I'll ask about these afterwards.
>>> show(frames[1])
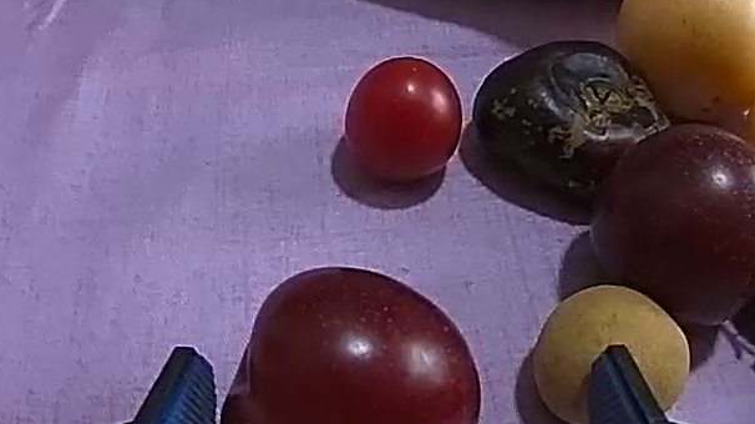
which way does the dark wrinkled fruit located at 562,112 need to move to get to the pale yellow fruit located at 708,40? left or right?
Right.
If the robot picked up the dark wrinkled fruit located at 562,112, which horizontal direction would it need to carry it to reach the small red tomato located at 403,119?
Left.
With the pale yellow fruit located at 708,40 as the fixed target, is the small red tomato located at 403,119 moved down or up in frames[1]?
Up.
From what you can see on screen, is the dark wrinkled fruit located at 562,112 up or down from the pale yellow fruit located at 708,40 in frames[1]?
Down.
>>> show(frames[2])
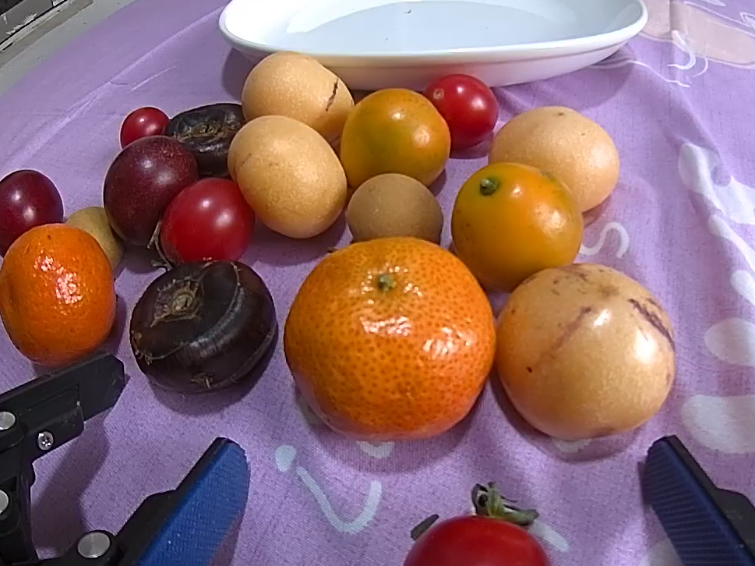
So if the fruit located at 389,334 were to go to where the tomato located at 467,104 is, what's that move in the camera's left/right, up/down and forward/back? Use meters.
0.019 metres right, then 0.083 metres up, then 0.077 metres forward.
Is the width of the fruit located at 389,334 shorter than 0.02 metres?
No.
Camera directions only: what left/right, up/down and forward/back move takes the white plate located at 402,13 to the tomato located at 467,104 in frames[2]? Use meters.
0.037 metres right, then 0.120 metres down, then 0.105 metres back.
